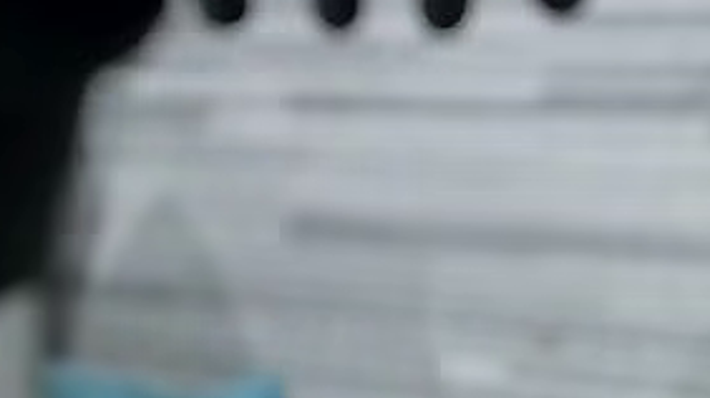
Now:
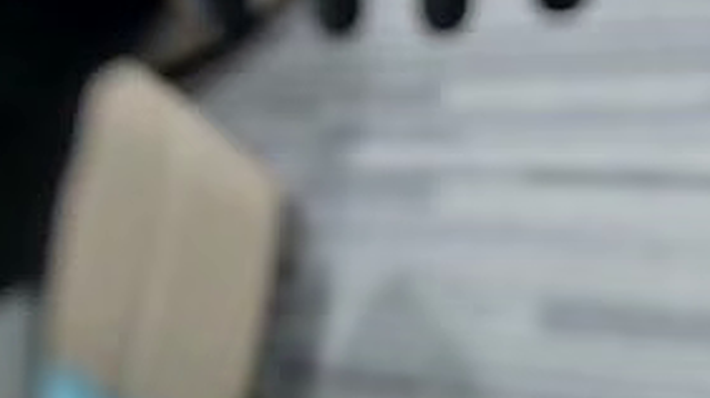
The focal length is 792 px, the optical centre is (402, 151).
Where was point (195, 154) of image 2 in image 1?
out of view
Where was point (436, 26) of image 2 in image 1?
on the gripper
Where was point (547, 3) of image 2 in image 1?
on the gripper
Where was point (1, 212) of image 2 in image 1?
on the gripper
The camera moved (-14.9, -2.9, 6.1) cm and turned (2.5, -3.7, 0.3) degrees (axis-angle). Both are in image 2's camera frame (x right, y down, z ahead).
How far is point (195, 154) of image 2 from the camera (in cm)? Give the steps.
Match in image 1: out of view, so can't triangulate
Estimated depth: about 51.6 cm
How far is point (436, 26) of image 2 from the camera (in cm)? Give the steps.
Match in image 1: it moves with the camera, so can't triangulate
Estimated depth: about 17.0 cm
